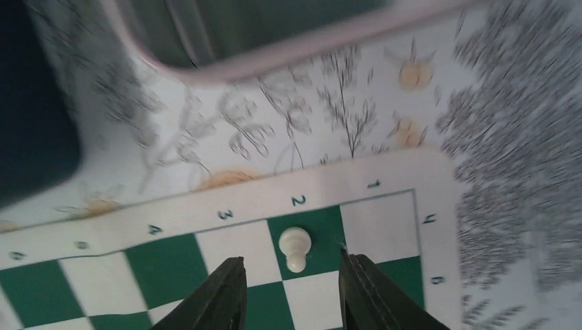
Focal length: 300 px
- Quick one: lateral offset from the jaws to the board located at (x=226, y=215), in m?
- 0.036 m to the left, approximately.
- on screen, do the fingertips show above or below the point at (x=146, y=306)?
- The fingertips appear above the point at (x=146, y=306) in the photo.
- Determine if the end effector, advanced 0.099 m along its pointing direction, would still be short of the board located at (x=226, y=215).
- no
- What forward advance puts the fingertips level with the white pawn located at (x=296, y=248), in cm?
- About 4.0 cm, forward only.
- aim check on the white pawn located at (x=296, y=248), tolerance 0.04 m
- yes
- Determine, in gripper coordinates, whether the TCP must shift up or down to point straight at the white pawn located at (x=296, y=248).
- It's down.
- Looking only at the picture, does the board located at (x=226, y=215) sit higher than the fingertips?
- Yes.
